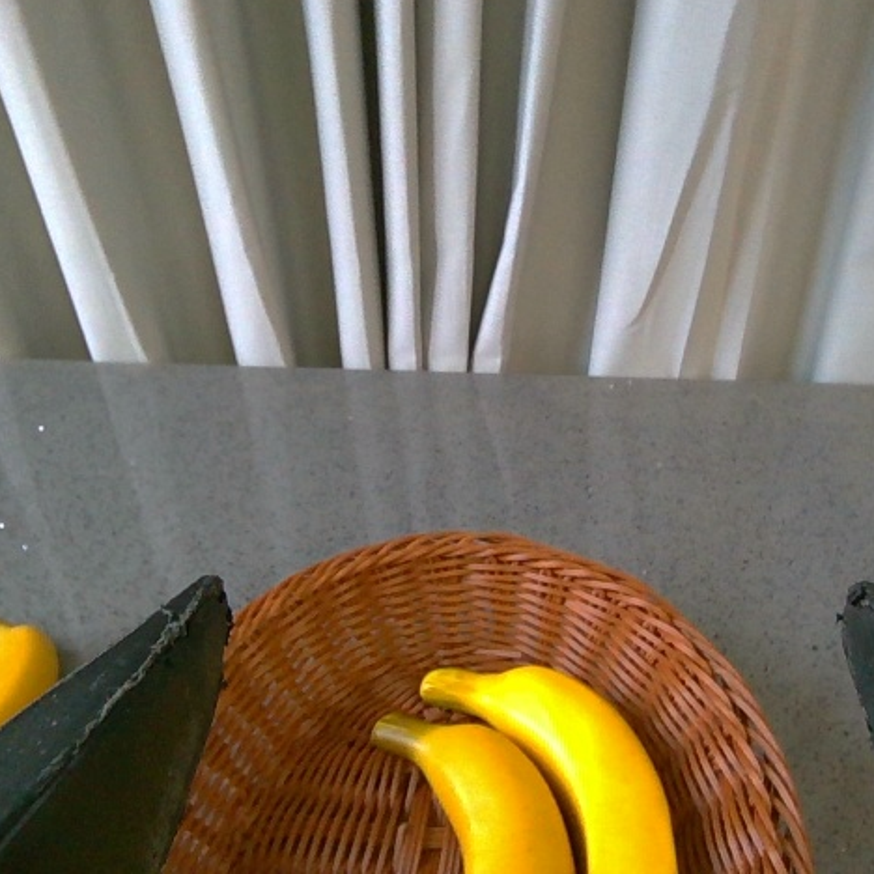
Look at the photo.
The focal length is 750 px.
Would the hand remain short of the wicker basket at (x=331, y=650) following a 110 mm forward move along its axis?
yes

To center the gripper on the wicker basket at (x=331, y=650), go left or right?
It's left for the wicker basket at (x=331, y=650).

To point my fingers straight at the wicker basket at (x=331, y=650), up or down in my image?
Down, in its own frame.

